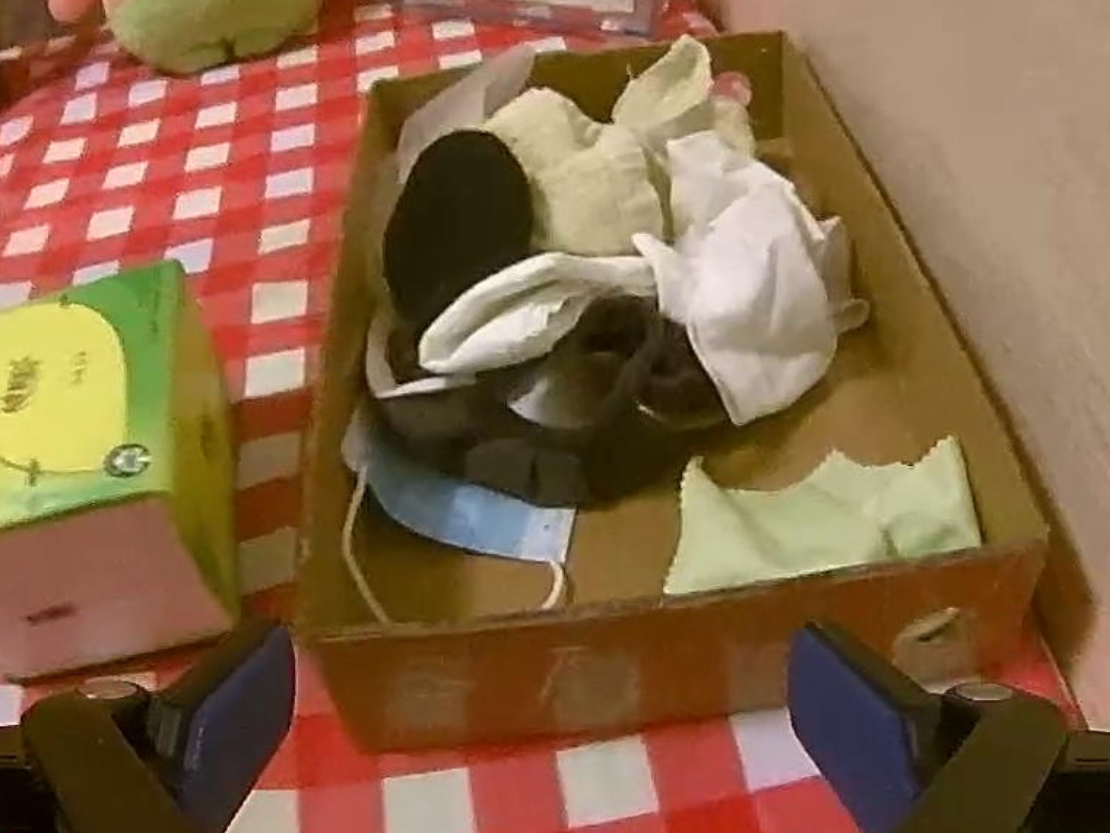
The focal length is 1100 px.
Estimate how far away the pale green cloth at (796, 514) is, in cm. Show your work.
True size ≈ 9.8 cm
Opposite edges: (679, 530), (972, 492)
Apparent size = √((972 − 679)² + (530 − 492)²) = 295 px
Depth = focal length × true size ÷ apparent size = 1100 × 9.8 ÷ 295 = 36.5 cm
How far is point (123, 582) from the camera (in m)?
0.337
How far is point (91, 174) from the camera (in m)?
0.647
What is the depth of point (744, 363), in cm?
40.2
